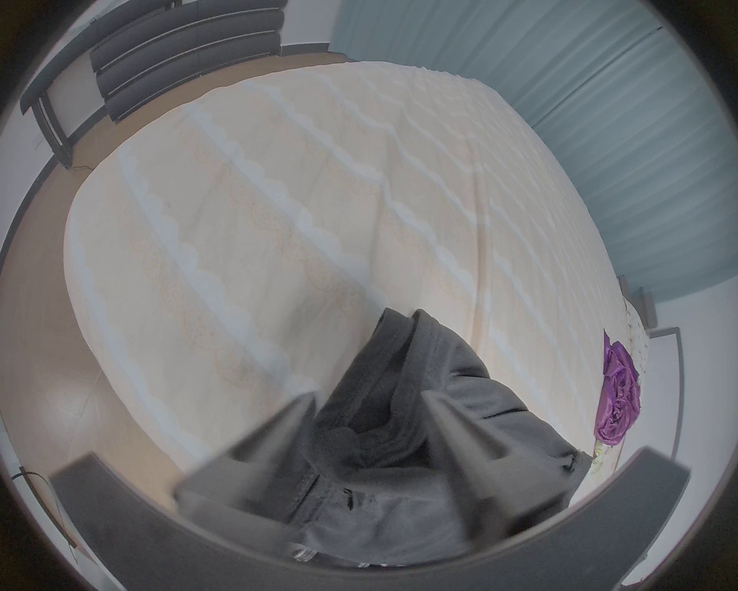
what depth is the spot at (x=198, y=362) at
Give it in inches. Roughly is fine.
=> 4 inches, roughly.
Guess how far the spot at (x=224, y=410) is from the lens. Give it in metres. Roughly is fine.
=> About 0.09 metres.
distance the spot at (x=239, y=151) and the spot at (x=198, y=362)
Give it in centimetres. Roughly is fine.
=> approx 16 centimetres
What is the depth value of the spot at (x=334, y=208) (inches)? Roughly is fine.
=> Roughly 6 inches.
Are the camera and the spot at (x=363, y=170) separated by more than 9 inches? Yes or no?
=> No
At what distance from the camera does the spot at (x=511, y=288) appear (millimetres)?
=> 193 millimetres, roughly.
